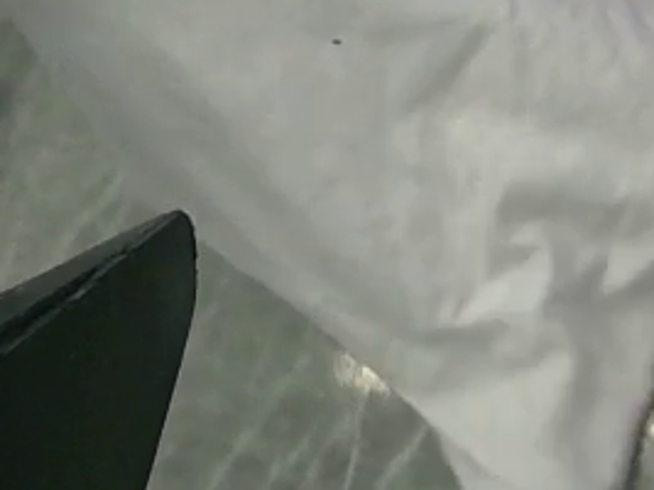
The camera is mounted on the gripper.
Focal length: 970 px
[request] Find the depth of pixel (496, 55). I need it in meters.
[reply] 0.357
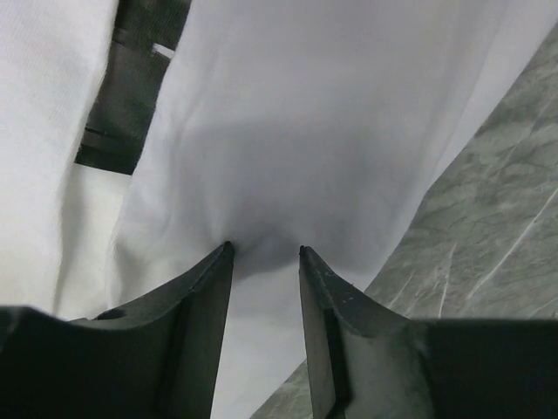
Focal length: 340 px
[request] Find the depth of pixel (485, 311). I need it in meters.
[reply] 0.215
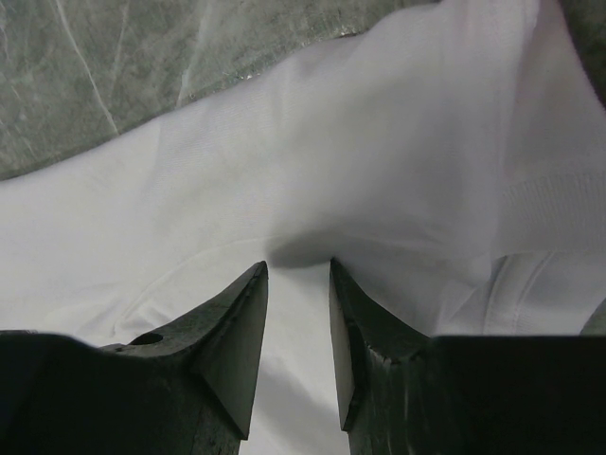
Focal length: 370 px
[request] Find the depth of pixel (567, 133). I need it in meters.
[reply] 0.095
